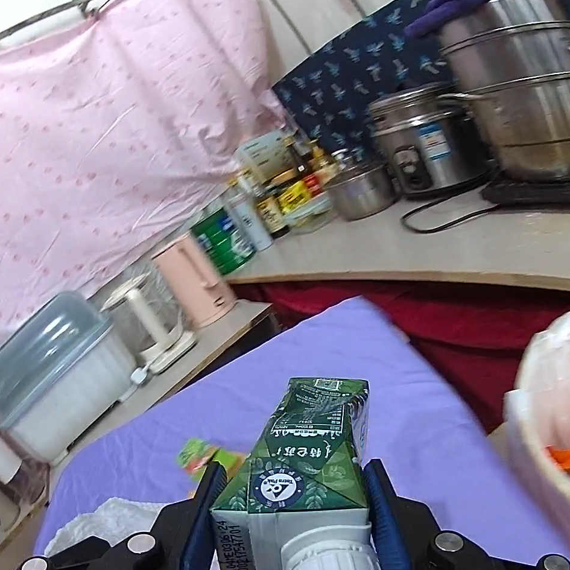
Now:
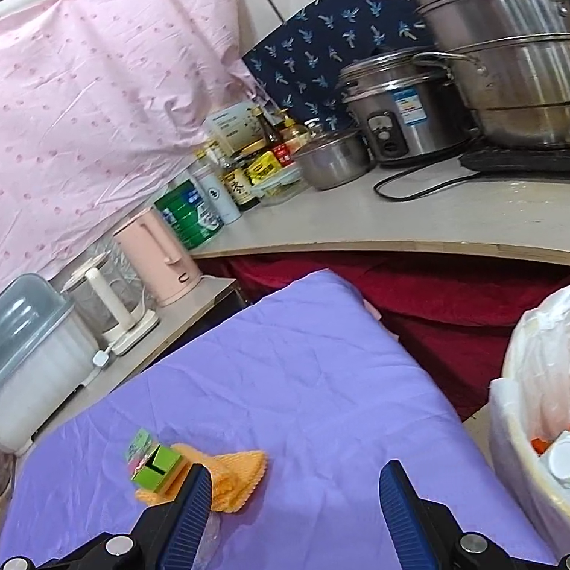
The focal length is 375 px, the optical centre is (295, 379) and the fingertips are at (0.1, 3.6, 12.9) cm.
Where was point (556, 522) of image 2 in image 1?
[565, 511]
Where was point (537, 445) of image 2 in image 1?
[549, 452]
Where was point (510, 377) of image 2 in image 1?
[523, 389]
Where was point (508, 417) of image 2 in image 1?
[522, 422]
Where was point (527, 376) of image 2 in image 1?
[538, 389]
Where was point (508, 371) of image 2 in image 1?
[521, 383]
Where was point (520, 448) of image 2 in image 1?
[533, 449]
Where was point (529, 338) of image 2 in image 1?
[540, 355]
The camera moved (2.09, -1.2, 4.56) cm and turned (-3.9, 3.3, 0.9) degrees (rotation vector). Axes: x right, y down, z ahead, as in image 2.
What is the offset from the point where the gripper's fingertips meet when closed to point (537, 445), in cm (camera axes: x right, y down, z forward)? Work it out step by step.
Same point in image 1: (549, 452)
Lens distortion: too large to triangulate
Depth: about 28.1 cm
Right of the camera: about 21.6 cm
Down from the camera: about 5.9 cm
From the fingertips = (right, down, depth) - fingertips = (21.6, 5.9, 28.1) - (0.1, 3.6, 12.9) = (21.5, 2.3, 15.2) cm
Between the fingers? no
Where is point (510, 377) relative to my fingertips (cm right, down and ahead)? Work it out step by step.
Same point in image 1: (523, 389)
Lens distortion: too large to triangulate
Depth: about 23.7 cm
Right of the camera: about 15.4 cm
Down from the camera: about -0.1 cm
From the fingertips = (right, down, depth) - fingertips = (15.4, -0.1, 23.7) - (0.1, 3.6, 12.9) = (15.3, -3.7, 10.8) cm
Between the fingers? no
